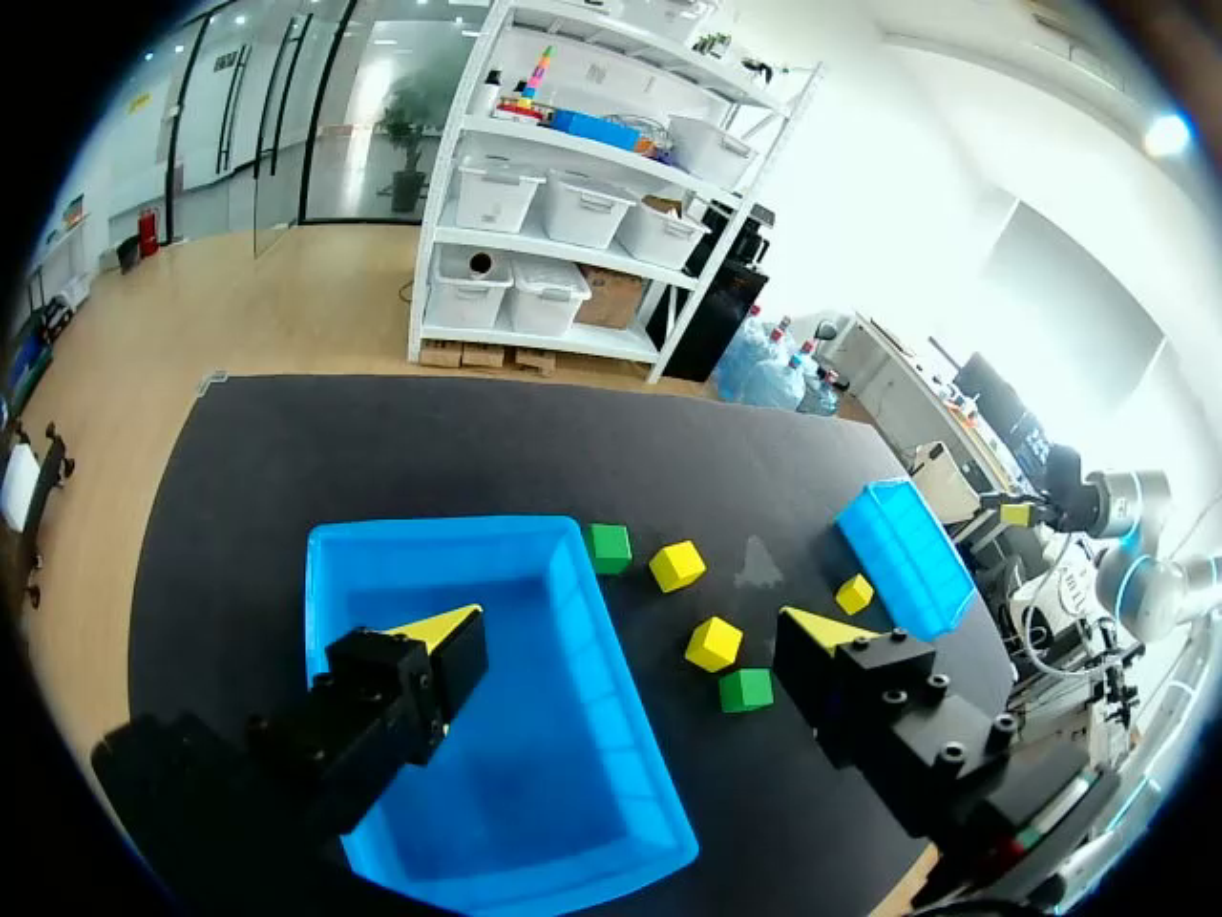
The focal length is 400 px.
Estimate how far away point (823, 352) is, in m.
2.85
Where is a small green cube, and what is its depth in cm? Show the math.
Location: (608, 545)
Edges: (608, 524), (608, 574)
Size in pixels = 574 - 524 = 50 px
True size ≈ 4.0 cm
Distance = focal length × true size / size in pixels = 400 × 4.0 / 50 = 32.0 cm
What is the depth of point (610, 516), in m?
0.36
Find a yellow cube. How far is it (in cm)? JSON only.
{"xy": [715, 640], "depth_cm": 28.2}
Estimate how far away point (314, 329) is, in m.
1.25
